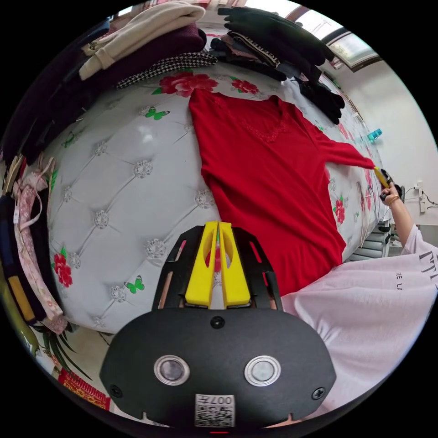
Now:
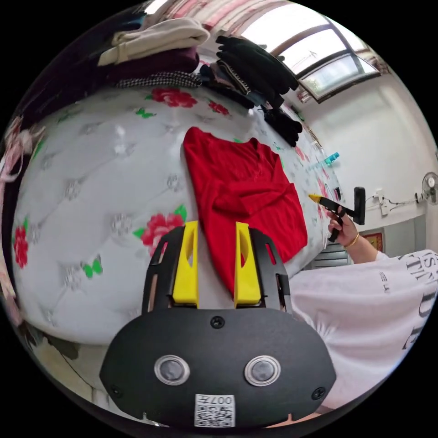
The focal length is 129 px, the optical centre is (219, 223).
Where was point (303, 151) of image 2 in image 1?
[346, 127]
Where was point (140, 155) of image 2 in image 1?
[161, 170]
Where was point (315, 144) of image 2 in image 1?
[356, 117]
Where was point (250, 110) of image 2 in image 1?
[282, 83]
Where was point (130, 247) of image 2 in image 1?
hidden
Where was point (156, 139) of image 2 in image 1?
[176, 145]
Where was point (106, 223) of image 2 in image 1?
[141, 247]
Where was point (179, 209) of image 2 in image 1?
hidden
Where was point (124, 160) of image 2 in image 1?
[145, 179]
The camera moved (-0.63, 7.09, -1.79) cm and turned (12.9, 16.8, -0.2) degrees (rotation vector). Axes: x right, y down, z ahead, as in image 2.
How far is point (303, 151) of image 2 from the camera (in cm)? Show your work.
Same point in image 1: (346, 127)
Lens distortion: too large to triangulate
Depth by eye ~ 68.9 cm
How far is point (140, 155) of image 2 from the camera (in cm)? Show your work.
Same point in image 1: (161, 170)
Lens distortion: too large to triangulate
Depth by eye ~ 17.9 cm
